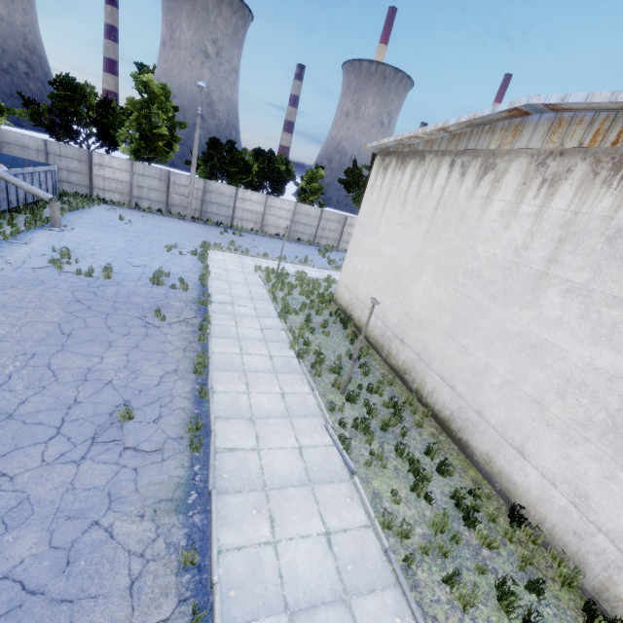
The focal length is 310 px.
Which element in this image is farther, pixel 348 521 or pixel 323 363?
pixel 323 363

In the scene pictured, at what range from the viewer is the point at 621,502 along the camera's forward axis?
5.66 meters

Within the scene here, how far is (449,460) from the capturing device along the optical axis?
27.7 ft

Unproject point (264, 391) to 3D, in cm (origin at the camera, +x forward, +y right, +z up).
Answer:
(910, -138, -235)

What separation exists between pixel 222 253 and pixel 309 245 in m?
12.2

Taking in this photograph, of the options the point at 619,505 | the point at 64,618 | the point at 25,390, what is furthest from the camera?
the point at 25,390

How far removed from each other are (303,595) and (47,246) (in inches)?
687

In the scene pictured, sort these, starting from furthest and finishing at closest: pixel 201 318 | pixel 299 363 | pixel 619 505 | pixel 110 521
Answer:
pixel 201 318, pixel 299 363, pixel 619 505, pixel 110 521

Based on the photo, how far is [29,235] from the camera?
15445 mm

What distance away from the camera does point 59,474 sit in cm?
557

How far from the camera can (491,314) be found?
8500 mm

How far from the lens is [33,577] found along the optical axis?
4270mm

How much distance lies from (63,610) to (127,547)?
0.90 metres

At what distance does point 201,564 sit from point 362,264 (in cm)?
1282

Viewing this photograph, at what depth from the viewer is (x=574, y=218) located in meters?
6.87

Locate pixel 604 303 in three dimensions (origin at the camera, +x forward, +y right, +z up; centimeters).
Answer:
(622, 584, 17)

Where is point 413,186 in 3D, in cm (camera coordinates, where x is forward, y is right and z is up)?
(1225, 400, 492)

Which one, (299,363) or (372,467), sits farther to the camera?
(299,363)

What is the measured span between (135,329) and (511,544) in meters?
11.6

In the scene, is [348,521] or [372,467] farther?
[372,467]

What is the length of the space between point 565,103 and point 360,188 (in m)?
34.1

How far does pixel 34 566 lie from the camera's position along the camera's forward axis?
4379mm

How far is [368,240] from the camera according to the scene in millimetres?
14969
